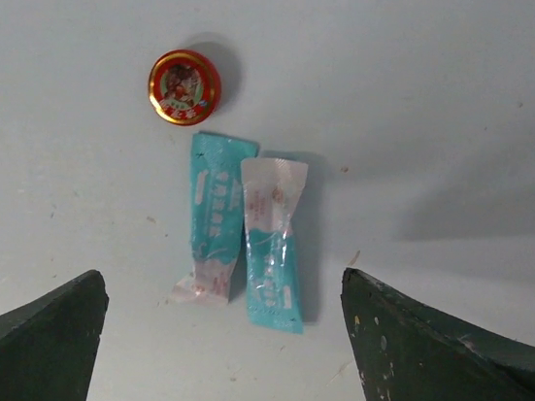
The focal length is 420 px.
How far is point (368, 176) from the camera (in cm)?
15.1
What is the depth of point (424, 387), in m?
0.088
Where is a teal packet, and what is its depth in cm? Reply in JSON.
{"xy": [218, 150], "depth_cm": 15.7}
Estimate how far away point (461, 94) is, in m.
0.136
